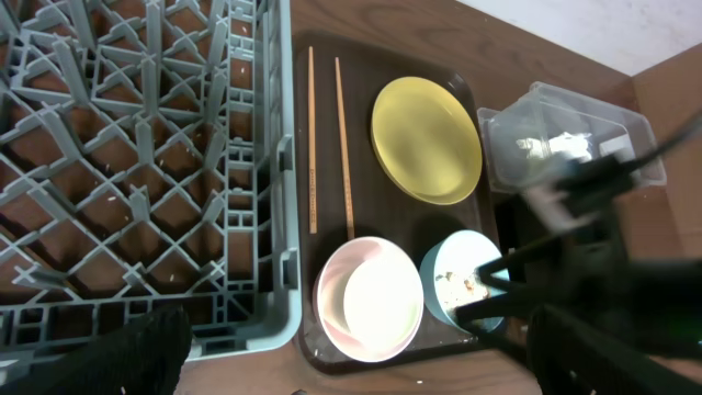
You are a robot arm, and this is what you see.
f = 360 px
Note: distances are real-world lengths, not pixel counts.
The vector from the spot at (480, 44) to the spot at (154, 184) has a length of 57.6 cm.
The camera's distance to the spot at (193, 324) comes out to 30.8 cm.
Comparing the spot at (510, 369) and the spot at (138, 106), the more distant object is the spot at (510, 369).
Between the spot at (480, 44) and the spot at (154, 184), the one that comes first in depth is the spot at (154, 184).
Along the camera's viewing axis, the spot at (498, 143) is 55.6 cm out.
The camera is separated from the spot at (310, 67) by 44.2 cm.
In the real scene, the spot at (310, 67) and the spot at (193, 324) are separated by 31.5 cm, point to point.
